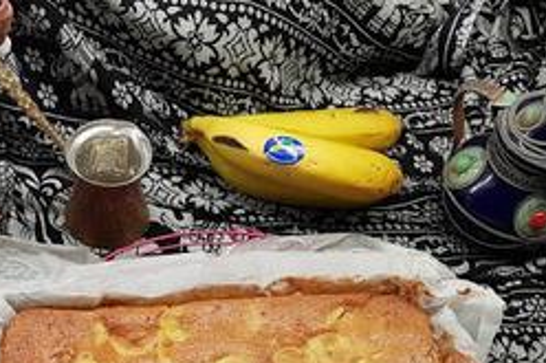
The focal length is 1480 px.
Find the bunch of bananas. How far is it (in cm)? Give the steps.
Location: (304, 155)
Edge pixels: (183, 135), (399, 168)
Span in pixels = sqrt((399 - 183)**2 + (168 - 135)**2) = 219 px
Actual span ~ 15.2 cm
Distance from the camera = focal length * actual span / span in pixels = 1480 * 15.2 / 219 = 102.7 cm
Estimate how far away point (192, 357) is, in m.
0.895
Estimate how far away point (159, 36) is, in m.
1.069
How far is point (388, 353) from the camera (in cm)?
89.7
